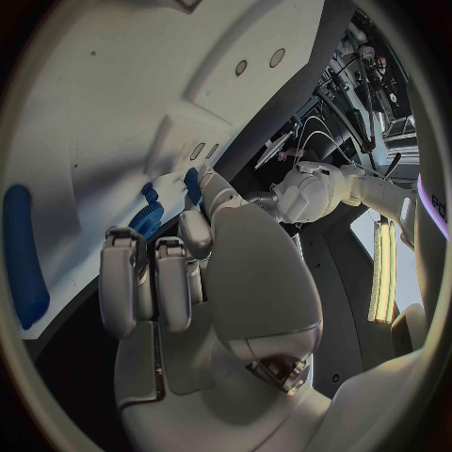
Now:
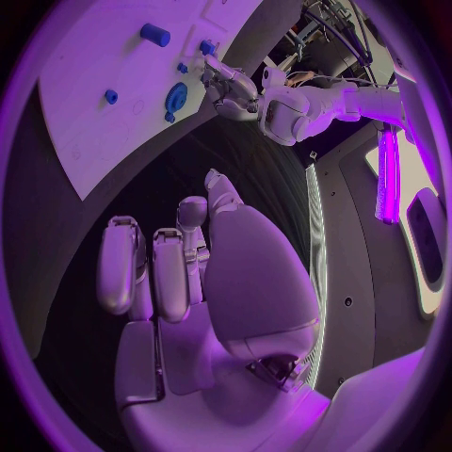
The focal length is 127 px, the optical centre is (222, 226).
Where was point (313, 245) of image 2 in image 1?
hidden
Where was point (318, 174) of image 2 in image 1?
[303, 244]
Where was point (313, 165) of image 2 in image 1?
[297, 234]
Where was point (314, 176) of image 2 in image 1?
[298, 247]
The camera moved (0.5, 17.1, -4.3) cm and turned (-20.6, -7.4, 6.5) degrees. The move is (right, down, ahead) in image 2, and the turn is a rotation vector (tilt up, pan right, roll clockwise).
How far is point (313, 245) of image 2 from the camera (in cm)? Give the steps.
In image 1: hidden, so can't triangulate
Estimated depth ≈ 146.1 cm
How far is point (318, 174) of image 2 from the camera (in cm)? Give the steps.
In image 1: (303, 244)
Lens distortion: too large to triangulate
Estimated depth ≈ 217.9 cm
